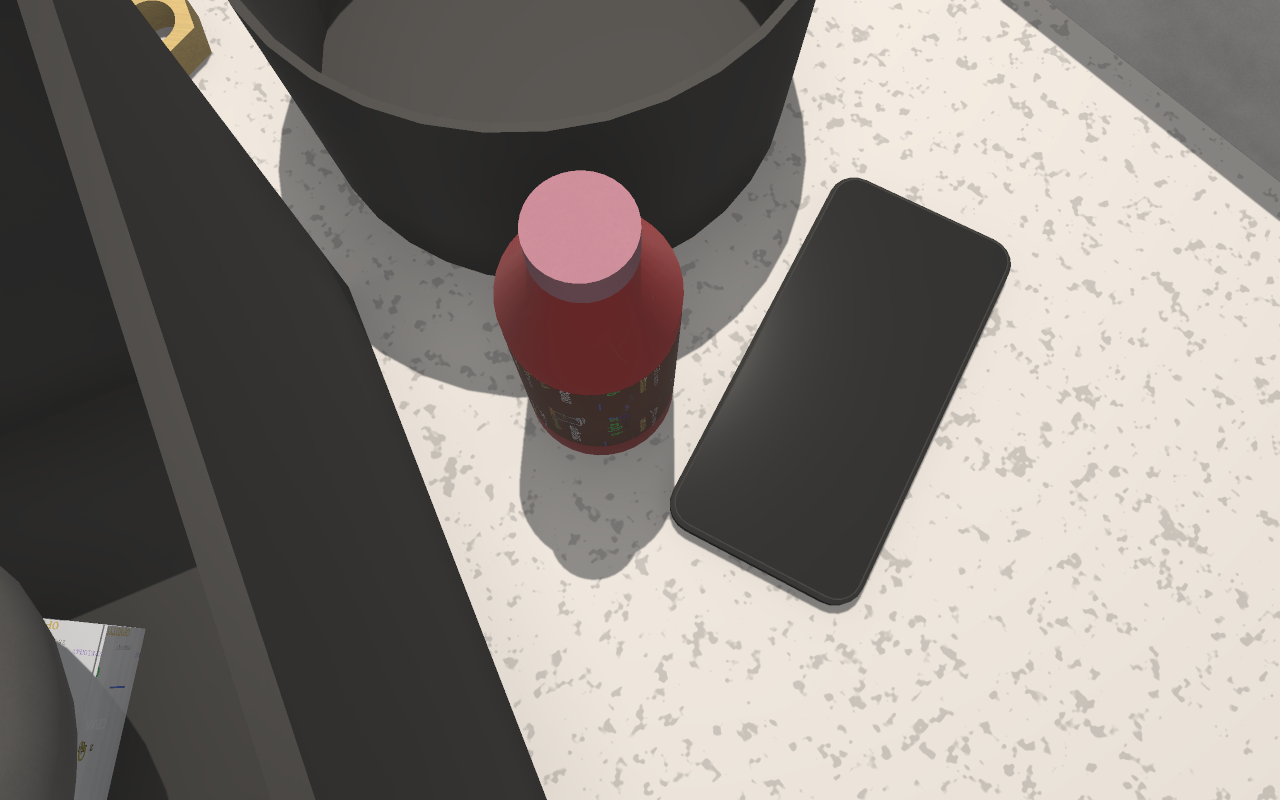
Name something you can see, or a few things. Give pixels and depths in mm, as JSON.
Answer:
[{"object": "phone", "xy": [841, 391], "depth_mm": 366}]

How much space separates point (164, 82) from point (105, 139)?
0.07 metres

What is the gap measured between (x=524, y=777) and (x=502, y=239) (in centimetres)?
17.8

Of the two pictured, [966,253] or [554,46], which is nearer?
[966,253]

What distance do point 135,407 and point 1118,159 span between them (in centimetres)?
39.4

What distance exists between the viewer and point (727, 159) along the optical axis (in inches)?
13.59

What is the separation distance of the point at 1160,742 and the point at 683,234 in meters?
0.25

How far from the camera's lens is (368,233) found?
0.39m

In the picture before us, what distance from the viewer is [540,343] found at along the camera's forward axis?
10.58 inches

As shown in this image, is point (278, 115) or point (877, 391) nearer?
point (877, 391)

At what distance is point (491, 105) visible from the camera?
1.319 ft

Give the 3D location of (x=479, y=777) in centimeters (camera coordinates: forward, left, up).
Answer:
(24.1, 3.9, -9.1)

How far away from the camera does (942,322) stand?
37.3cm

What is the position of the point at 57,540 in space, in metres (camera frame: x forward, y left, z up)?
(0.357, 0.209, -0.050)

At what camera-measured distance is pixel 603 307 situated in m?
0.26

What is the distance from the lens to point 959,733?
0.34 m

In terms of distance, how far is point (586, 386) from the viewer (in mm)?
280
